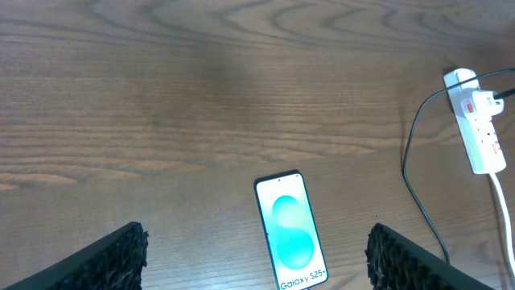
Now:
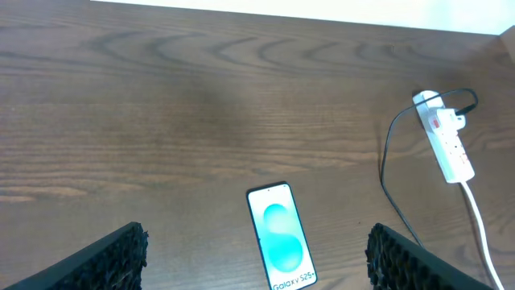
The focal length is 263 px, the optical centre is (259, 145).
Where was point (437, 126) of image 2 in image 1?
[470, 110]
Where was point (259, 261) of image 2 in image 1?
[266, 257]
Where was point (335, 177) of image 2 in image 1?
[353, 166]
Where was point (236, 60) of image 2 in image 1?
[245, 28]
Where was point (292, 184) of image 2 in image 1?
[305, 174]
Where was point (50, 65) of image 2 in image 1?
[27, 30]
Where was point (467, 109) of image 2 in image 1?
[509, 92]
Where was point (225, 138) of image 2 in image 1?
[232, 120]
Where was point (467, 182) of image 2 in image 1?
[497, 174]
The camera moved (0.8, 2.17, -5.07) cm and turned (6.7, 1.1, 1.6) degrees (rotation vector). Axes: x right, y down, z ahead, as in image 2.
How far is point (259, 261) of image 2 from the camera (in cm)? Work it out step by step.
In image 1: (266, 257)
Lens distortion: small
With the camera's turn undone = (266, 257) rotated by (-6.7, -1.1, -1.6) degrees = (265, 295)
Shift in y = 295 − 261 = 34 px
Pixels from centre = 295 − 145 = 150 px
Depth = (focal length × move down − pixels from centre × move ahead) / shift = (263 × 2.17 − 150 × (-5.07)) / 34 = (570.71 − (-760.5)) / 34 = 1331.21 / 34 = 39.2 cm
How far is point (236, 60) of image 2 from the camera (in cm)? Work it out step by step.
In image 1: (245, 28)
Lens distortion: small
With the camera's turn undone = (245, 28) rotated by (-6.7, -1.1, -1.6) degrees = (238, 64)
Shift in y = 64 − 60 = 4 px, too small to triangulate
Depth by eye ≈ 50.5 cm
